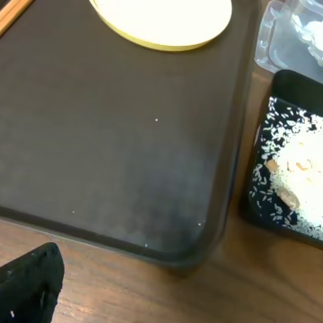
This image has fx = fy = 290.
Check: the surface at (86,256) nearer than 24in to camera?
yes

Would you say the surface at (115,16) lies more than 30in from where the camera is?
no

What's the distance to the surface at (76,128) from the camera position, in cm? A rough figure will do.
30

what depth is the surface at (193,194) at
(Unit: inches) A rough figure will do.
11

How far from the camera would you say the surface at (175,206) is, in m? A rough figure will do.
0.28

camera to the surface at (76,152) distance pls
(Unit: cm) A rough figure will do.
29

